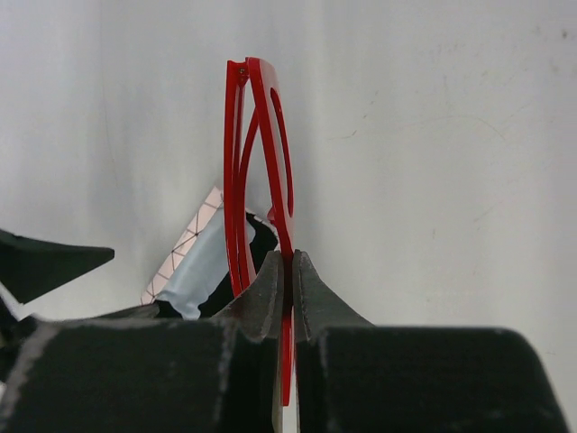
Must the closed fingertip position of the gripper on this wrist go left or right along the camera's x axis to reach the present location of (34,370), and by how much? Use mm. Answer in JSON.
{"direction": "left", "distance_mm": 22}

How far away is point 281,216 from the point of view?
0.417 ft

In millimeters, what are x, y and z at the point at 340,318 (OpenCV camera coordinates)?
(11, 22, 79)

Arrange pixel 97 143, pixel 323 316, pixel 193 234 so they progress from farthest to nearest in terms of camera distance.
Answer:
pixel 97 143
pixel 193 234
pixel 323 316

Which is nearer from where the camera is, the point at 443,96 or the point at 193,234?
the point at 443,96

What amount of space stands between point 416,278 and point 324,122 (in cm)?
18.3

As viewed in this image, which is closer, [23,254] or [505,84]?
[23,254]

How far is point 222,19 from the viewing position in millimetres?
399

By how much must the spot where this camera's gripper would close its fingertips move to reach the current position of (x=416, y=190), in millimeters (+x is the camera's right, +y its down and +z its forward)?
(123, -45, 194)

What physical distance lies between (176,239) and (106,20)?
0.292 meters

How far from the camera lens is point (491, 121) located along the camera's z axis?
1.080ft

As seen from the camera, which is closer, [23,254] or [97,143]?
[23,254]

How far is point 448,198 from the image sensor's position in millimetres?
336

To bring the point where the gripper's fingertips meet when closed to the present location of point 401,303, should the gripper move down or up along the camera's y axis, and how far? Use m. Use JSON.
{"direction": "down", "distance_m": 0.066}

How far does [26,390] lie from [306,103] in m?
0.371

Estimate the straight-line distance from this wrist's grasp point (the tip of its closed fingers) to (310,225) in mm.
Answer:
220

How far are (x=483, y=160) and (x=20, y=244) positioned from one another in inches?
15.43

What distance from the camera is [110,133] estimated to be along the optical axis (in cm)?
43.2

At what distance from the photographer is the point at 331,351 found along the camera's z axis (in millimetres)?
33

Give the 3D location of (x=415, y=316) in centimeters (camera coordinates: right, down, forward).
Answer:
(11.9, 9.4, 34.1)

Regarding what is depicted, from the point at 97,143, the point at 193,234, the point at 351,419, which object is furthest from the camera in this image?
the point at 97,143

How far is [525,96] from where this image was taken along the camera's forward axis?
1.060 feet

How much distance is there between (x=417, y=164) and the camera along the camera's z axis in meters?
0.344

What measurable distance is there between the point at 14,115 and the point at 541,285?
65.2cm

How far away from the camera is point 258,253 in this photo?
0.373m

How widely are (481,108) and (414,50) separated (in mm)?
87

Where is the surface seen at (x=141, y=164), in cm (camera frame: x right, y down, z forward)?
(-18.0, -6.5, 42.0)
